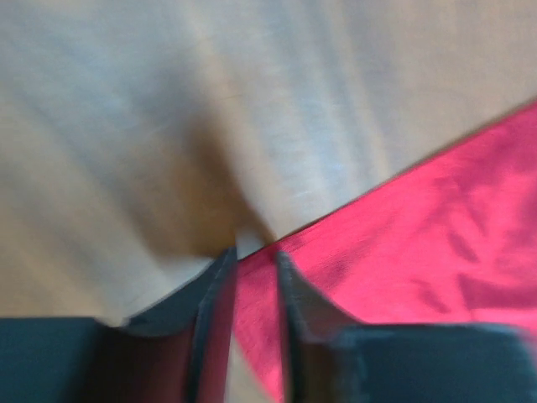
The cloth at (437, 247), left or right of the fingertips, and how much? Round it.
Right by 9 cm.

